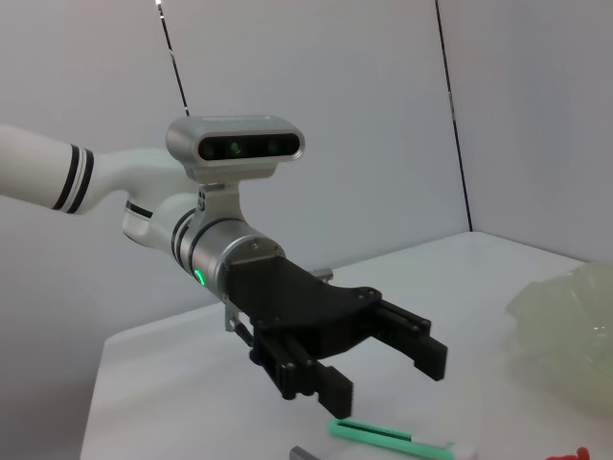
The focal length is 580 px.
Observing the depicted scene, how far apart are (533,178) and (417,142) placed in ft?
0.685

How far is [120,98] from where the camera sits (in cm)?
80.8

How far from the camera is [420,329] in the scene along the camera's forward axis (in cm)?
32.7

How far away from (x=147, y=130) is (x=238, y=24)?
0.200 meters

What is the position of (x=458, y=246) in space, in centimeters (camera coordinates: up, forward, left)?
(-2.4, 90.7, -22.7)

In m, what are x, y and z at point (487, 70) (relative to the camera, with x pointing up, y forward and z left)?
(0.230, 0.834, -0.248)

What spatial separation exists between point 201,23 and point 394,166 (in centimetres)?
36.3

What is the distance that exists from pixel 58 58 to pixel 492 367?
0.660 metres

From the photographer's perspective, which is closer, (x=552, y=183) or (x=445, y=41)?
(x=552, y=183)

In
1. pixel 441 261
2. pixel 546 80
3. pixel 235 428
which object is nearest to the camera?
pixel 235 428

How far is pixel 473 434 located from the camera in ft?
1.427

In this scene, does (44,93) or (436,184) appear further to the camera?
(436,184)

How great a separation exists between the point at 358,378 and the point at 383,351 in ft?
0.182

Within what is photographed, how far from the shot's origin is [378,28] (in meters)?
0.893

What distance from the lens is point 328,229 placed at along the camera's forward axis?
3.036ft

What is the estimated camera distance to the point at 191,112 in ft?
2.752

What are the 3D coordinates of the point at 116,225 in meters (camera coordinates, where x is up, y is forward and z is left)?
(0.008, 0.834, 0.281)

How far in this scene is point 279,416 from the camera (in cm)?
51.9

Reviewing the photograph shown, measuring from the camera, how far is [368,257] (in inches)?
37.46

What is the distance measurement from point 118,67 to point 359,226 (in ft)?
1.404

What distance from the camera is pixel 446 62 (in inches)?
36.59

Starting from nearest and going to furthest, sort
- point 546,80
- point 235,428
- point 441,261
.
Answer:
point 235,428 < point 546,80 < point 441,261

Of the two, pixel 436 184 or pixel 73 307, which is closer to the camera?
pixel 73 307
